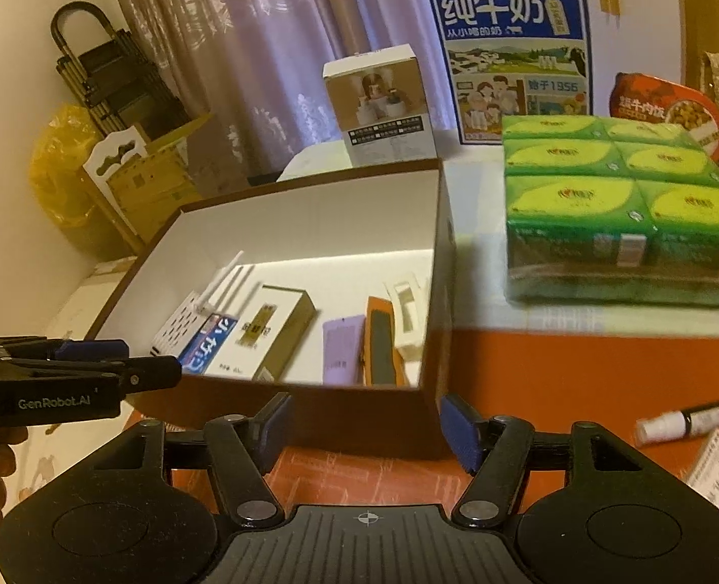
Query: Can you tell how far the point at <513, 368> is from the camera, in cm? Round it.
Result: 30
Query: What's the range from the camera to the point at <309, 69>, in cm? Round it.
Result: 140
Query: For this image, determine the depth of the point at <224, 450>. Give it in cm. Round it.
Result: 8
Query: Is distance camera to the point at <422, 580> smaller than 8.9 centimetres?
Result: yes
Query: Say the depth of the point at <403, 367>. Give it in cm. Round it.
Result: 32
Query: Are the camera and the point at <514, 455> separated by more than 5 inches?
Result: no
